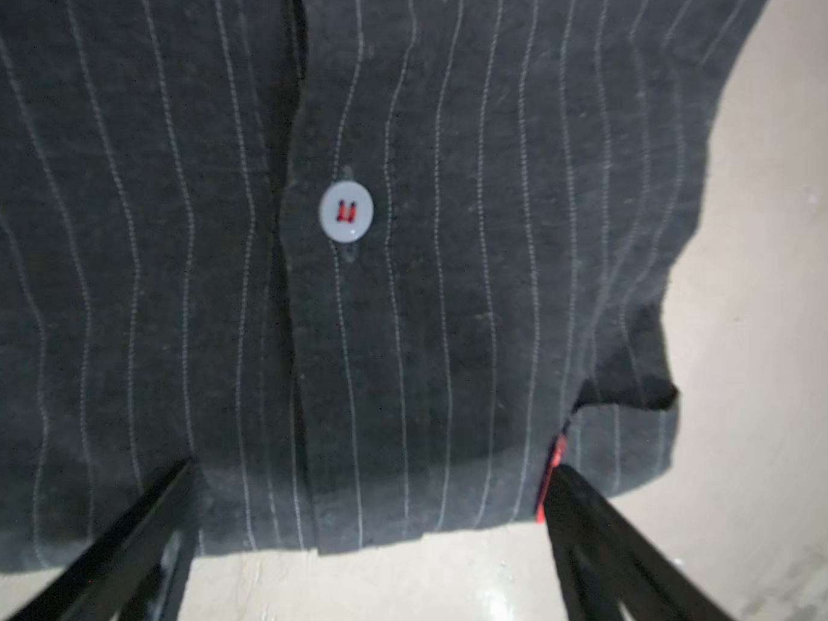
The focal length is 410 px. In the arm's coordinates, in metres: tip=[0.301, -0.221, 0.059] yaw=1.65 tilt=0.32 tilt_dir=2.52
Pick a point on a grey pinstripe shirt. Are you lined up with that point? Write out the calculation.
Grey pinstripe shirt: at (103, 87)
Spot straight below the gripper: (341, 384)
Offset right in the image: about -0.052 m
Offset up in the image: about 0.083 m
Image right, in the arm's axes = (cos(yaw), sin(yaw)) = (cos(1.65), sin(1.65)) = (-0.079, 0.997)
Image up, in the arm's axes = (-sin(yaw), cos(yaw)) = (-0.997, -0.079)
Move = offset right * image right + offset up * image up = -0.052 * (-0.079, 0.997) + 0.083 * (-0.997, -0.079) = (-0.079, -0.058) m
Target = tip + move = (0.301, -0.221) + (-0.079, -0.058) = (0.222, -0.279) m
Distance to move = sqrt((-0.079)^2 + (-0.058)^2) = 0.098 m
Lined up (within 0.02 m)? 0.098 >= 0.02, so no
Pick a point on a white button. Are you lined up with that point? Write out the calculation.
White button: at (345, 205)
Spot straight below the gripper: (341, 384)
Offset right in the image: about -0.001 m
Offset up in the image: about 0.059 m
Image right, in the arm's axes = (cos(yaw), sin(yaw)) = (cos(1.65), sin(1.65)) = (-0.079, 0.997)
Image up, in the arm's axes = (-sin(yaw), cos(yaw)) = (-0.997, -0.079)
Move = offset right * image right + offset up * image up = -0.001 * (-0.079, 0.997) + 0.059 * (-0.997, -0.079) = (-0.059, -0.006) m
Target = tip + move = (0.301, -0.221) + (-0.059, -0.006) = (0.242, -0.227) m
Distance to move = sqrt((-0.059)^2 + (-0.006)^2) = 0.059 m
Lined up (within 0.02 m)? 0.059 >= 0.02, so no
